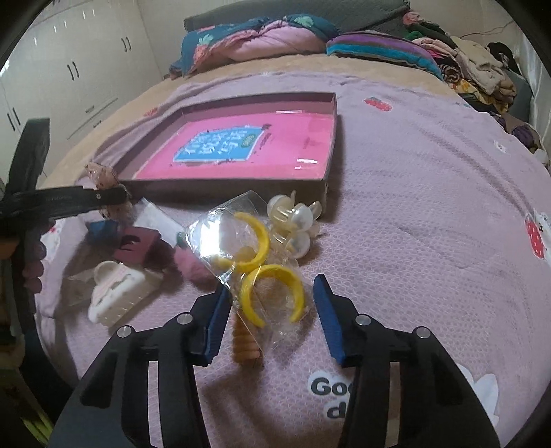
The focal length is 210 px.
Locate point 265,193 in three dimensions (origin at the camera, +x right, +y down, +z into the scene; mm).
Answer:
(-6, -26, 166)

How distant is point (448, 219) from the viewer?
0.14 m

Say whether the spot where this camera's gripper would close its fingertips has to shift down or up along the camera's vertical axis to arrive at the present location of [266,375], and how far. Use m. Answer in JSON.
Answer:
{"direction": "down", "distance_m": 0.052}

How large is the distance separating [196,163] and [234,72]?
2.463ft

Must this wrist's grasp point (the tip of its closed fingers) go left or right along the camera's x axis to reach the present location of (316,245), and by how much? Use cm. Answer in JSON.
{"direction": "right", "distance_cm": 3.1}

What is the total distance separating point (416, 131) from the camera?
0.771ft

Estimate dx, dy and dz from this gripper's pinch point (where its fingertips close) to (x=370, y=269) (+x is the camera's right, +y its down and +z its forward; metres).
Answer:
(0.066, -0.007, 0.005)

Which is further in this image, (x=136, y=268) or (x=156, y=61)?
(x=156, y=61)

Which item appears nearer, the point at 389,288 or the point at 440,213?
the point at 389,288

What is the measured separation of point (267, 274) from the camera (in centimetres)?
11.4

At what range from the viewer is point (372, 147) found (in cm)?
22.0

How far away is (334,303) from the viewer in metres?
0.09

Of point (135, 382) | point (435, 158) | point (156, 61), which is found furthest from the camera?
point (156, 61)

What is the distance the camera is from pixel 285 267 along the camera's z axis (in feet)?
0.39

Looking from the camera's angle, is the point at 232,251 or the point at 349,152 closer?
the point at 232,251

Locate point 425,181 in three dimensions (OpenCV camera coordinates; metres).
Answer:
(0.158, -0.047, 0.174)

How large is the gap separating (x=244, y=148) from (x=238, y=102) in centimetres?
14.0

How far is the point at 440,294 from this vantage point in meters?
0.11

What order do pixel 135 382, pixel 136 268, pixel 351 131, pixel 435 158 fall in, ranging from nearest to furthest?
pixel 135 382
pixel 136 268
pixel 435 158
pixel 351 131

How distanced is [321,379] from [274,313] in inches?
2.01

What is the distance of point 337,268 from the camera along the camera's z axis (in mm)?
140

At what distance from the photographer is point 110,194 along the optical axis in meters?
0.17

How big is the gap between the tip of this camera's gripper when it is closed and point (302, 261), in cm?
3.1

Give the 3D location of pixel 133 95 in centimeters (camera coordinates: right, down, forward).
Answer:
(-167.2, -156.2, 173.7)

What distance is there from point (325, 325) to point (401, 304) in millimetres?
65

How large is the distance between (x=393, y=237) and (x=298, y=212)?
0.261 feet

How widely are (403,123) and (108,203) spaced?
404 mm
